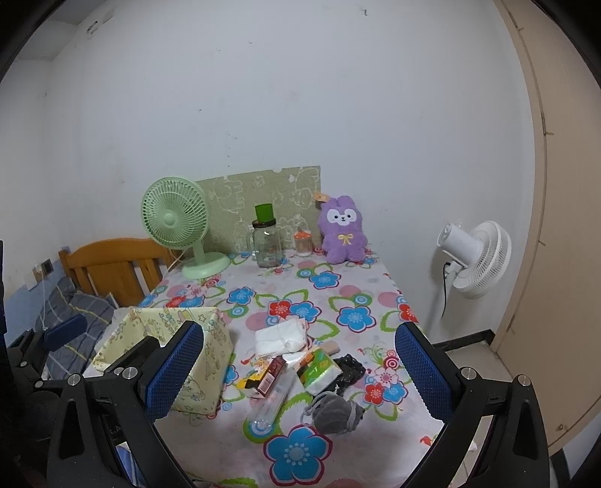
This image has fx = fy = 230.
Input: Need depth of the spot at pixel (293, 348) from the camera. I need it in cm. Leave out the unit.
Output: 35.2
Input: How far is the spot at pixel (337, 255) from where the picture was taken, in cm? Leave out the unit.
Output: 66.6
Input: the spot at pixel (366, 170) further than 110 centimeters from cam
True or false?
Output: false
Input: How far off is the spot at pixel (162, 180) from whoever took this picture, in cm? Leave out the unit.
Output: 51.6
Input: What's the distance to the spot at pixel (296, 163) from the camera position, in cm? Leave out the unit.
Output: 70.6
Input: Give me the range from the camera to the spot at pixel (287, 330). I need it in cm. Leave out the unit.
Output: 38.6
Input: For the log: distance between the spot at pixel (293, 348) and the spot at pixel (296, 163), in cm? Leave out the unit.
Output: 57.2
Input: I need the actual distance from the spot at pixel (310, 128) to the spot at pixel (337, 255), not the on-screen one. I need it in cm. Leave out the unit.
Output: 41.2
